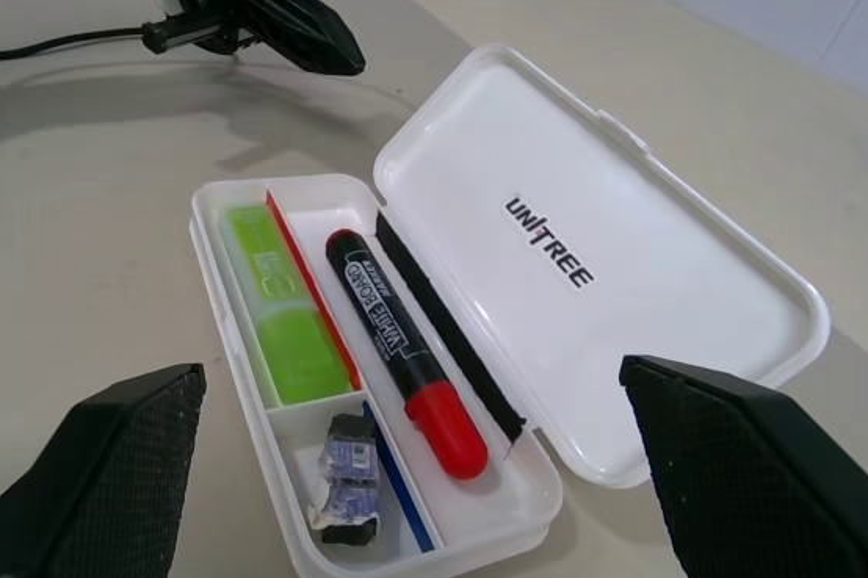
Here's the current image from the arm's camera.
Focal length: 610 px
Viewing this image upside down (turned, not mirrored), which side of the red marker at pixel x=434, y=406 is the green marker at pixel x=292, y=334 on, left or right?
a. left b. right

b. right

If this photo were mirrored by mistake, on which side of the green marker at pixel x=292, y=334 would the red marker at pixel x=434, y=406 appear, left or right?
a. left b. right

a. left

